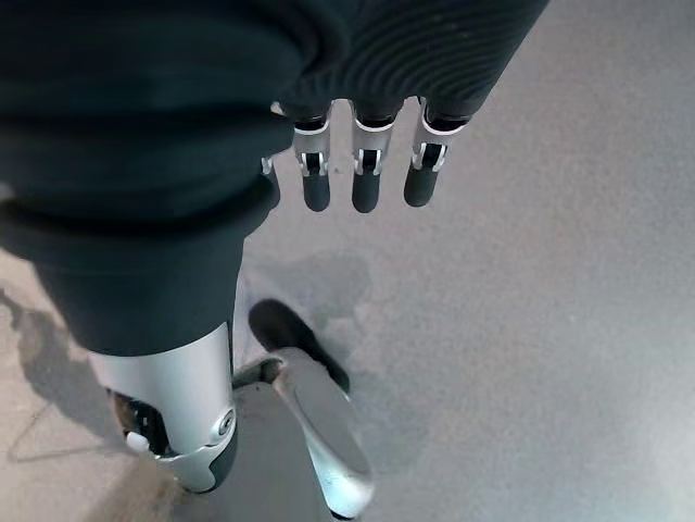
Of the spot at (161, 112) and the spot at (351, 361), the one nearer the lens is the spot at (161, 112).
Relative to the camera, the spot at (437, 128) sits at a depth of 13.5 centimetres.
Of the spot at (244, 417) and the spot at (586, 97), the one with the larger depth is the spot at (586, 97).
